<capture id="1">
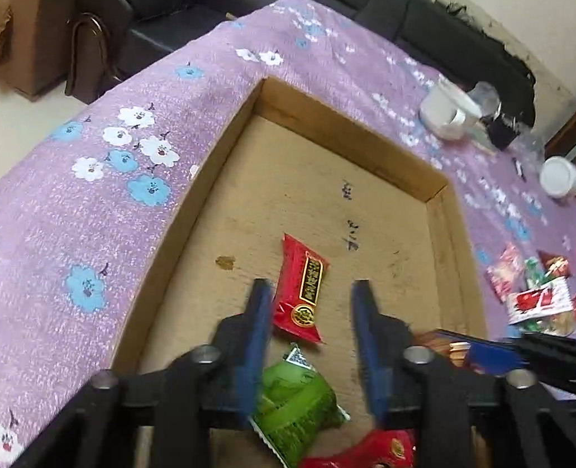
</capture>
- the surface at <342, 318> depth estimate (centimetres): 20.5
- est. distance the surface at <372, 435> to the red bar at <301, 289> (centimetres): 8.9
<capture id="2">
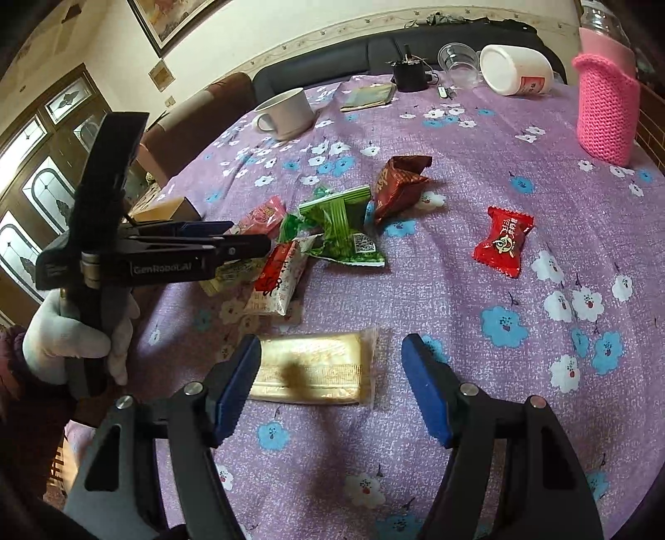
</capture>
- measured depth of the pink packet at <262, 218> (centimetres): 20.6
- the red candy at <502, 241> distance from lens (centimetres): 12.3
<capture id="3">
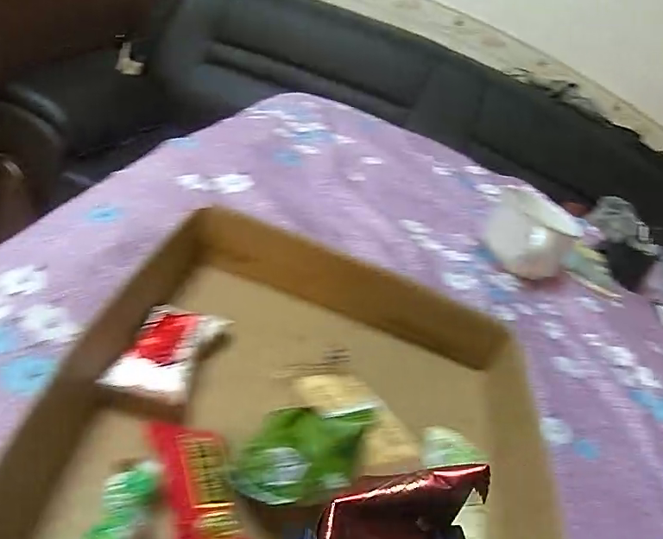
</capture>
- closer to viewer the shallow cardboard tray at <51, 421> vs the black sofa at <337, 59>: shallow cardboard tray
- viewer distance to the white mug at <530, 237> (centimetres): 43.7
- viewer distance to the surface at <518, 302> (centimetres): 42.9
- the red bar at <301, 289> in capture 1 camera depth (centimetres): 18.4
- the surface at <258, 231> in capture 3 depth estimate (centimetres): 30.7
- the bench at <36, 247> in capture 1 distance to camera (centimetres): 13.9
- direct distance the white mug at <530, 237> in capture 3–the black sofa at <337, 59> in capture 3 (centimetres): 119.3
